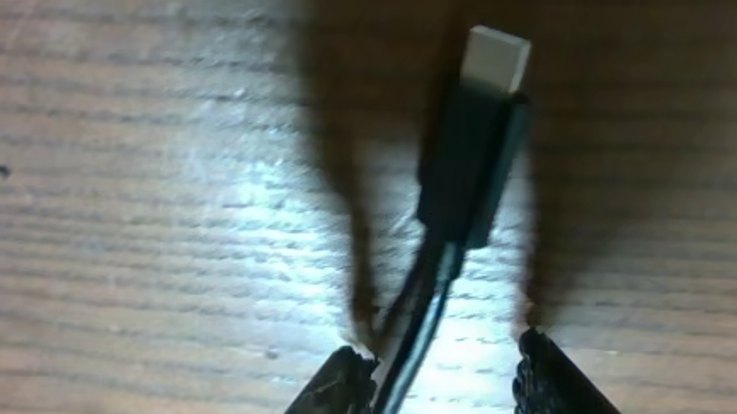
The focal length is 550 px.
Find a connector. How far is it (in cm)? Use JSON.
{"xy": [475, 143], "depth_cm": 7.6}
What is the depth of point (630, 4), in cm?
6.9
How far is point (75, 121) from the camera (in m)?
0.080
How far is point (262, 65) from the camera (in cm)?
7.5
